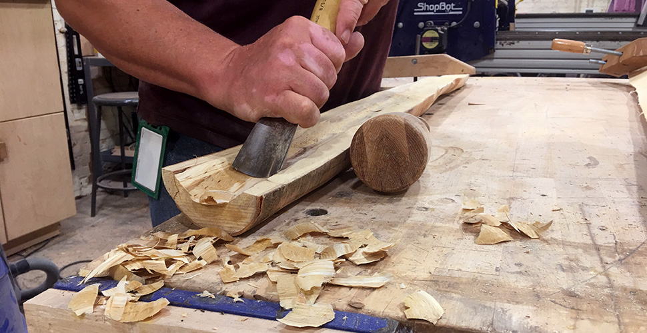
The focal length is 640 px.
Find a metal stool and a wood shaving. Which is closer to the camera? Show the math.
Metal stool: at (97, 136), depth ≈ 293.1 cm
Wood shaving: at (363, 280), depth ≈ 71.0 cm
Depths: 71.0 < 293.1
Closer to the camera: wood shaving
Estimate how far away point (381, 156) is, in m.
0.936
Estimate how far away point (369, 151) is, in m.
0.936
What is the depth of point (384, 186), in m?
0.944
